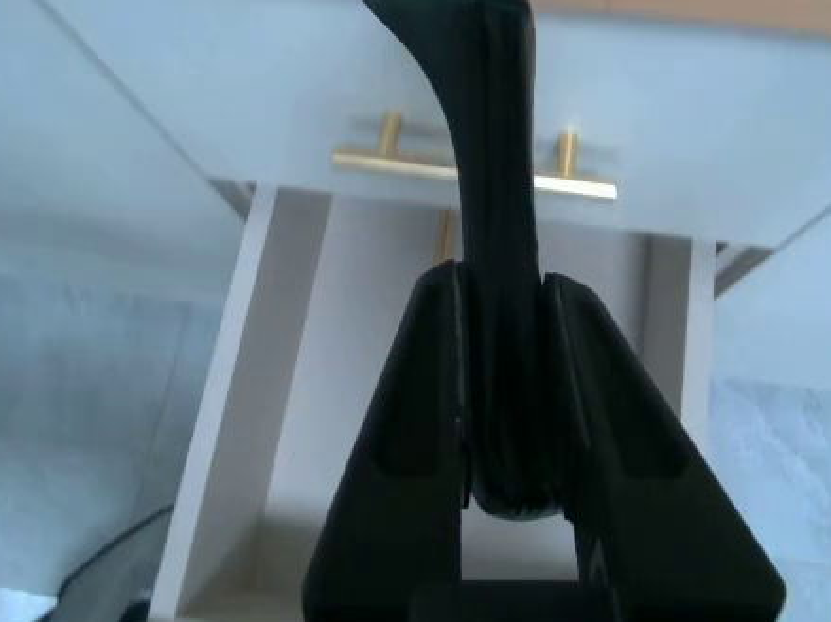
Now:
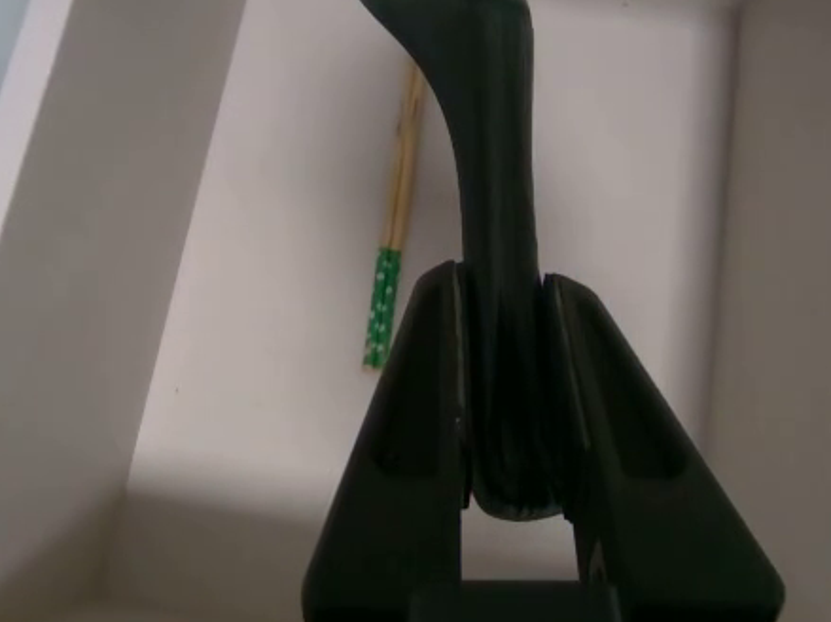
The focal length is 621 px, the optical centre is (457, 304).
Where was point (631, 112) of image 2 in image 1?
[592, 268]
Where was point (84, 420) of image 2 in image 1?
[250, 476]
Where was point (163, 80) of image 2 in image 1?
[296, 262]
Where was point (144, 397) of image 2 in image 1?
[275, 460]
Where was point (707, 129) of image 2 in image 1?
[641, 280]
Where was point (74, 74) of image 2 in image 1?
[262, 279]
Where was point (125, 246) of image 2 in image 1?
[274, 367]
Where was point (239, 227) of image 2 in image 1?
[335, 346]
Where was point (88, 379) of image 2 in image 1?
[254, 451]
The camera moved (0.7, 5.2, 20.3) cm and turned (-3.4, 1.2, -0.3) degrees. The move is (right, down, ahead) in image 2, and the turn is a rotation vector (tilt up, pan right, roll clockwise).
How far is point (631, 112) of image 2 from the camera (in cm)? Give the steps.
Match in image 1: (592, 268)
Lens distortion: small
Without the rotation = (592, 268) rotated by (3.4, -1.2, 0.3) degrees = (579, 232)
Parallax in y = 232 - 112 = 120 px
Pixels from centre = 232 - 304 = -72 px
Depth = (focal length * move down - pixels from centre * move ahead) / parallax = (621 * 5.2 - (-72) * 20.3) / 120 = (3229.2 - (-1461.6)) / 120 = 4690.8 / 120 = 39.1 cm
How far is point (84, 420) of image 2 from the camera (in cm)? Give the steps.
Match in image 1: (250, 476)
Lens distortion: small
Without the rotation = (250, 476) rotated by (3.4, -1.2, 0.3) degrees = (238, 437)
Parallax in x = 238 - 84 = 154 px
Pixels from centre = 238 - 457 = -219 px
Depth = (focal length * move right - pixels from centre * move ahead) / parallax = (621 * 0.7 - (-219) * 20.3) / 154 = (434.7 - (-4445.7)) / 154 = 4880.4 / 154 = 31.7 cm
